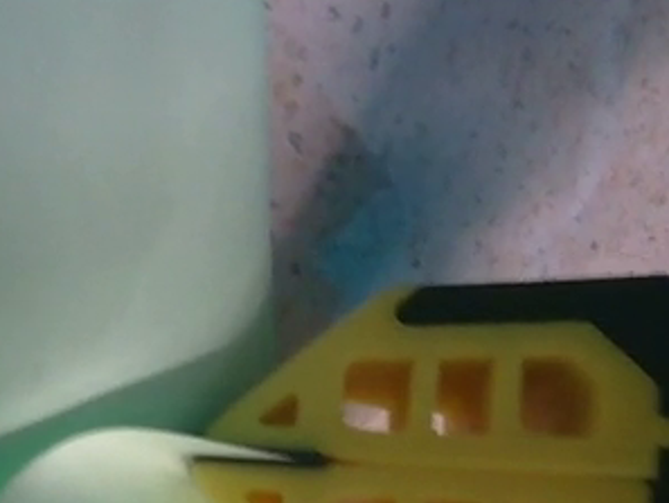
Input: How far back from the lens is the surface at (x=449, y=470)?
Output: Approximately 11.5cm
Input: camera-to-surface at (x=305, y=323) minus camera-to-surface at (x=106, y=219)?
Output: Approximately 4.0cm
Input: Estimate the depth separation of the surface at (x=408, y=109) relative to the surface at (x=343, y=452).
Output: Approximately 3.2cm
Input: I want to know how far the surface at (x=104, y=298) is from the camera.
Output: Approximately 11.1cm
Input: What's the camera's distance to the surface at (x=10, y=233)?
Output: Approximately 9.7cm
